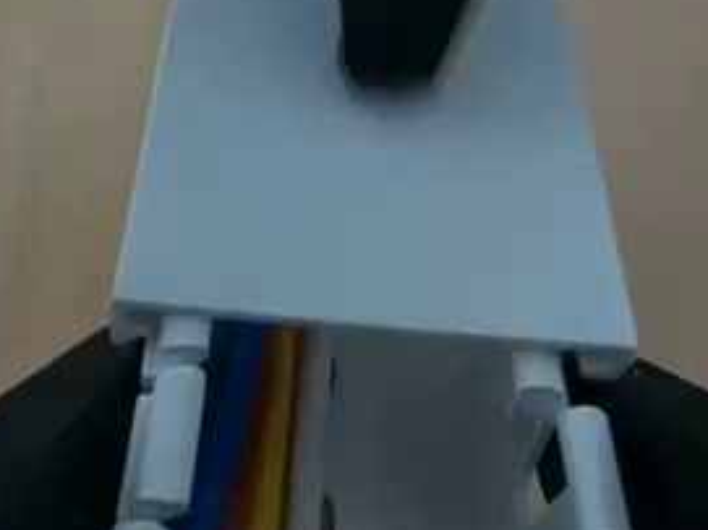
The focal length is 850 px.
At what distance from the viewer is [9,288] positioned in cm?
12.8

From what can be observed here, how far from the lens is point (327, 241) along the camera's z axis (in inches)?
3.65

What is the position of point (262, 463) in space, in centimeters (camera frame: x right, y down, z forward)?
(-1.2, 2.5, 10.8)

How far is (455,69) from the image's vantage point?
0.112 meters

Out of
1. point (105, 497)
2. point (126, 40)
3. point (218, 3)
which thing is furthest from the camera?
point (126, 40)

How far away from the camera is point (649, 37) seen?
18.5 centimetres

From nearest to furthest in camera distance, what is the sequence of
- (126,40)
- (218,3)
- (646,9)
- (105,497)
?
(105,497), (218,3), (126,40), (646,9)

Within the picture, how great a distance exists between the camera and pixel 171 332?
0.282 ft

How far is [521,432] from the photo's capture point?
98mm

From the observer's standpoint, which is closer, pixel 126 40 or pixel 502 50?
pixel 502 50

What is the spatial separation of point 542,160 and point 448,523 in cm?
5.3

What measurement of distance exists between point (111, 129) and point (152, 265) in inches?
2.71

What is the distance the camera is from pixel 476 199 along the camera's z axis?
9.9 centimetres

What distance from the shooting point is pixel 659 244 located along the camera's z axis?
0.153 meters

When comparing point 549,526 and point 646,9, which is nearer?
point 549,526

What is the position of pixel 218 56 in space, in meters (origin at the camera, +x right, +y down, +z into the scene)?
(-0.018, -0.027, 0.107)

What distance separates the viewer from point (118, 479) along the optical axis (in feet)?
0.287

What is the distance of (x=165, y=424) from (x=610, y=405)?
0.144 ft

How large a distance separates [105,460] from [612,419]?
5.0 cm

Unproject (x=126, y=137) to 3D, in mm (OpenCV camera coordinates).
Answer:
(-41, -23, 148)

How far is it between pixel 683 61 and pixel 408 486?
11.2cm

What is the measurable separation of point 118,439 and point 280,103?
0.044 metres

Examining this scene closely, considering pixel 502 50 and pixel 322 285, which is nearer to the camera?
pixel 322 285
